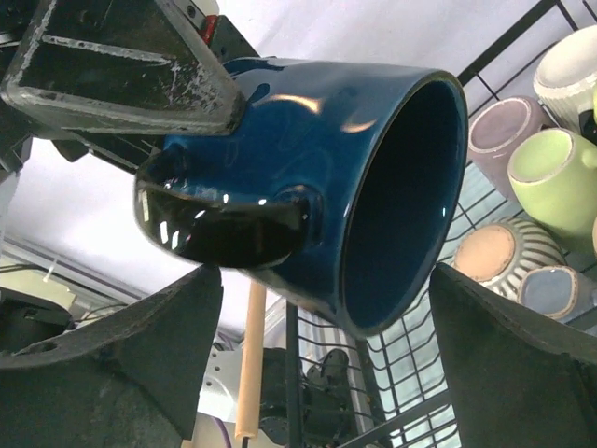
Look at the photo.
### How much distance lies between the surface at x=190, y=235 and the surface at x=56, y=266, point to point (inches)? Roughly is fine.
It's about 29 in.

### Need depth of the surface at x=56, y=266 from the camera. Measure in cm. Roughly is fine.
Estimated at 71 cm.

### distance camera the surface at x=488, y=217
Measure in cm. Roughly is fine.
The camera is 49 cm from the surface at x=488, y=217.

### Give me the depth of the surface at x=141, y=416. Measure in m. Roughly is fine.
I'd say 0.09 m.

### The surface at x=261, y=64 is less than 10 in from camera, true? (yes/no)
Yes

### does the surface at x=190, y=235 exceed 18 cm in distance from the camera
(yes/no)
No

